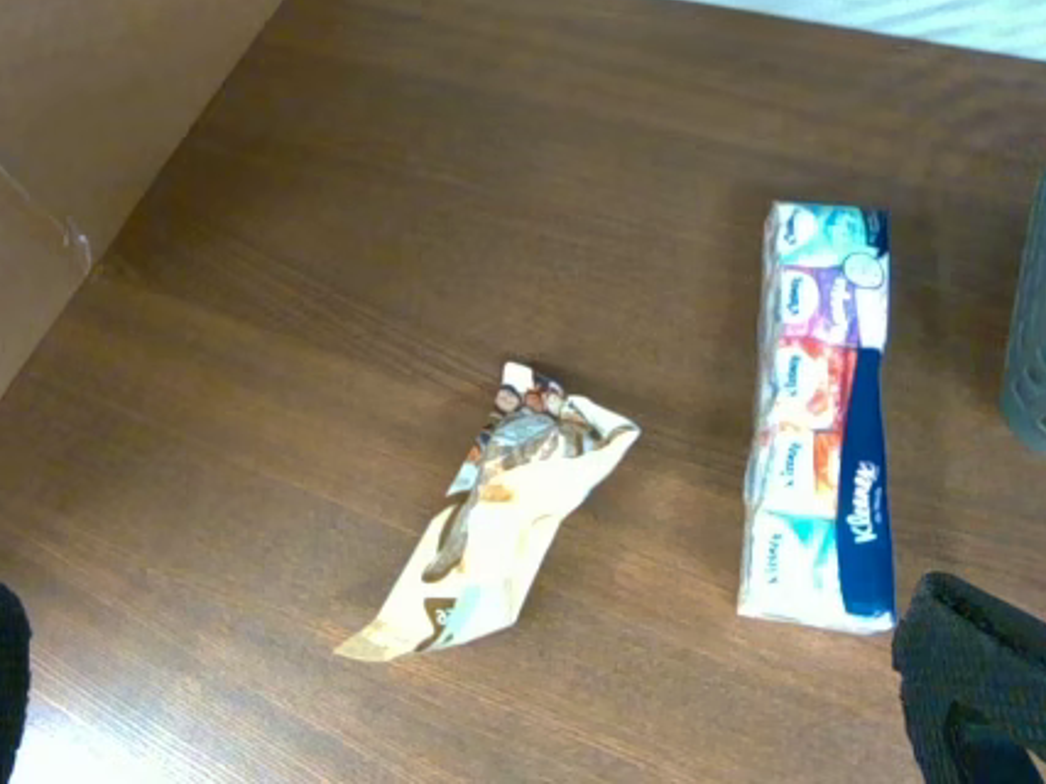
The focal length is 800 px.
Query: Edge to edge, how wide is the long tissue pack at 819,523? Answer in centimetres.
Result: 7 cm
